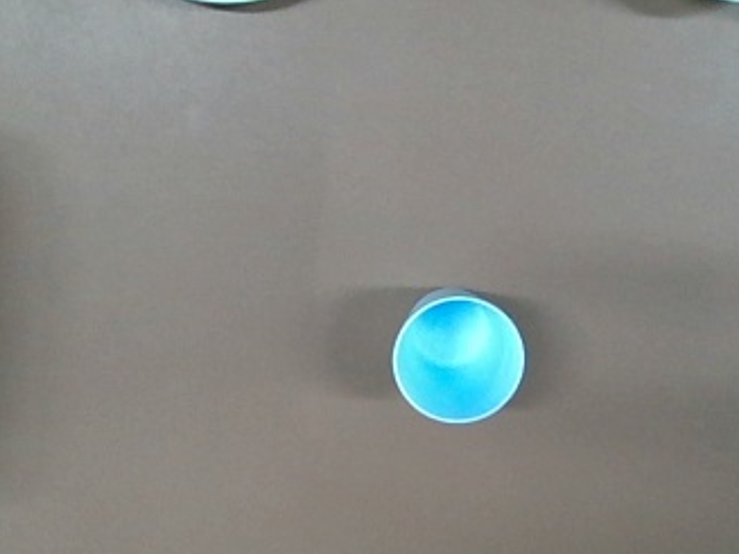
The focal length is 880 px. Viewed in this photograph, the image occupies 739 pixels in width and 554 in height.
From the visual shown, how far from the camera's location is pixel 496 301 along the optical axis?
59.5 cm

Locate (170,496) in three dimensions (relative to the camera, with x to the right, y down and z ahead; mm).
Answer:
(-143, 158, 626)

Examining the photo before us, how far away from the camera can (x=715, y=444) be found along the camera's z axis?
607 millimetres

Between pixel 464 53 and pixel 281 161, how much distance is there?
0.138m

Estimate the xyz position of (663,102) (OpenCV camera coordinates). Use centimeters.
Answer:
(19.0, -11.2, 56.8)

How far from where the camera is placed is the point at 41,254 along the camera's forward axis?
0.598 meters

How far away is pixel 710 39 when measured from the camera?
561 millimetres

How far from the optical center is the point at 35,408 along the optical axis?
61.7cm

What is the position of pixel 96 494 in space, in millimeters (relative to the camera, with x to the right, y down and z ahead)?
(-198, 157, 627)

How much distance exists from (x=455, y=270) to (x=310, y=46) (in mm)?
175

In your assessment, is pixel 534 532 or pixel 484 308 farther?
pixel 534 532

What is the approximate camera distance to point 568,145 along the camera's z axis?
1.887ft

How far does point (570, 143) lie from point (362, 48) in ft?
0.488

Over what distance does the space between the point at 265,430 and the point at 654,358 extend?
273 mm

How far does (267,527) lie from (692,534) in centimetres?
30.3

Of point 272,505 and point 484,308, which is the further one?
point 272,505

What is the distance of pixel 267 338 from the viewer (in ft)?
1.980

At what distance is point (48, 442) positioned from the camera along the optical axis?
2.039ft

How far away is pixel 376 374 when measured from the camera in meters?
0.606

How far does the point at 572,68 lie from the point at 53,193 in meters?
0.354

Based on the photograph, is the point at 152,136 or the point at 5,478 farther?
the point at 5,478
